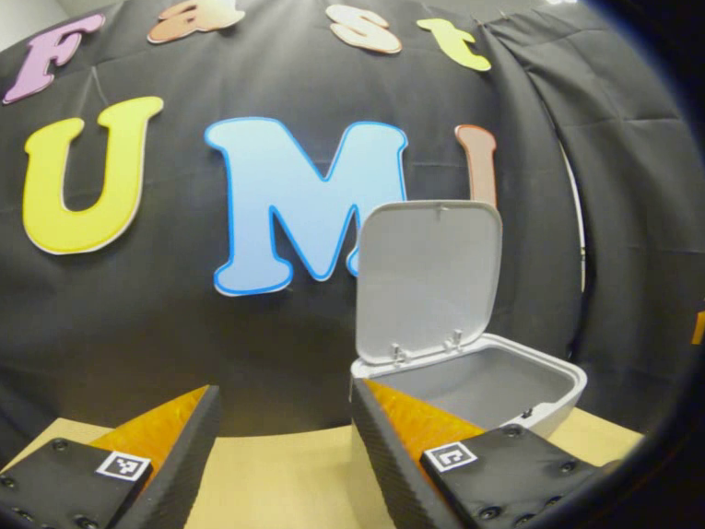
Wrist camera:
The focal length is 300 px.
### How far are point (x=280, y=171) and point (x=474, y=185) from each other?
(A) 93.8 cm
(B) 9.0 cm
(C) 19.7 cm
(D) 43.0 cm
D

### Pick the farther one: point (x=281, y=335) or point (x=474, y=185).
(A) point (x=281, y=335)
(B) point (x=474, y=185)
B

### Report the depth difference of point (x=443, y=80) with respect to point (x=69, y=342).
(A) 45.8 cm
(B) 83.6 cm
(C) 25.1 cm
C

